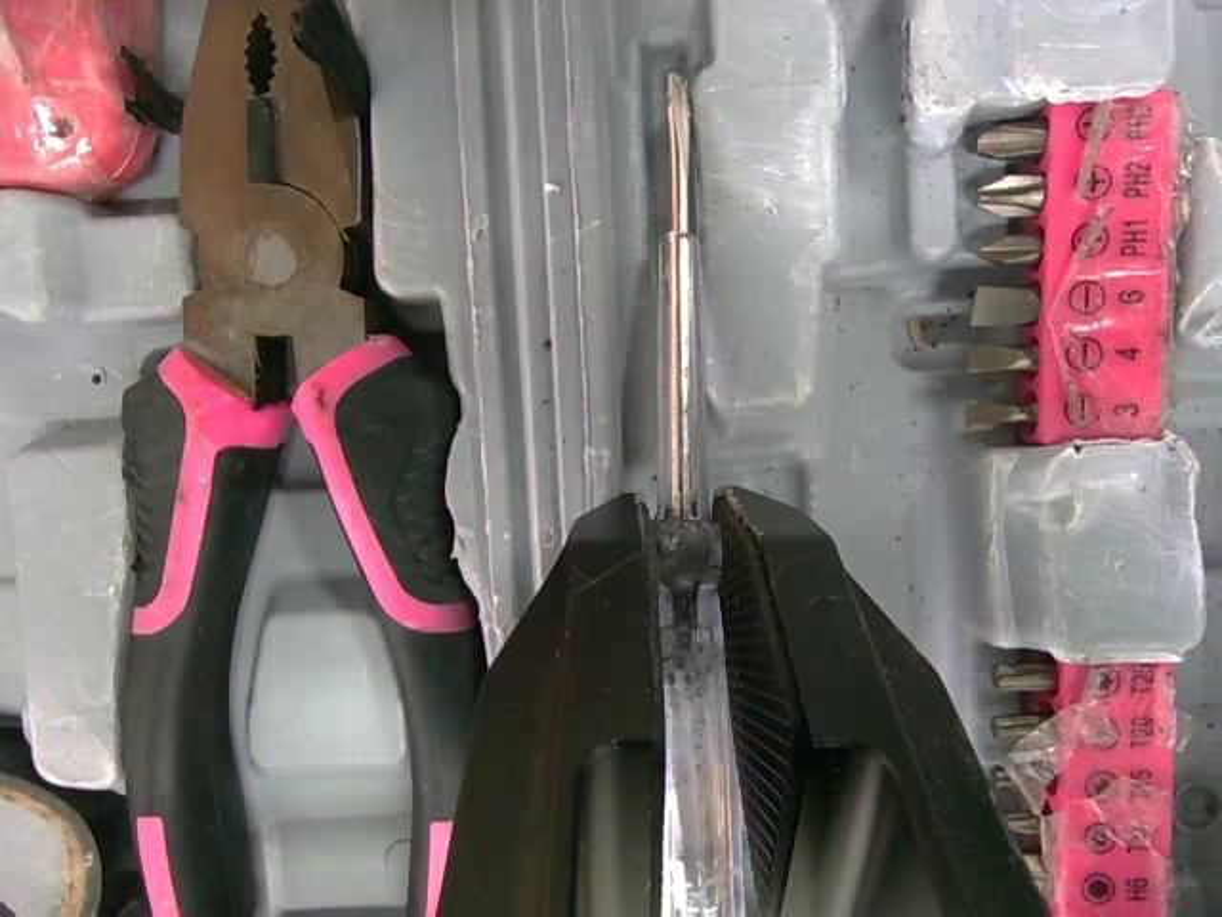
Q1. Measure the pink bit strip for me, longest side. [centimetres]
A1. Approximately 4.5 centimetres.

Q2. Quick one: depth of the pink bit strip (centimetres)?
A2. Depth: 10.4 centimetres.

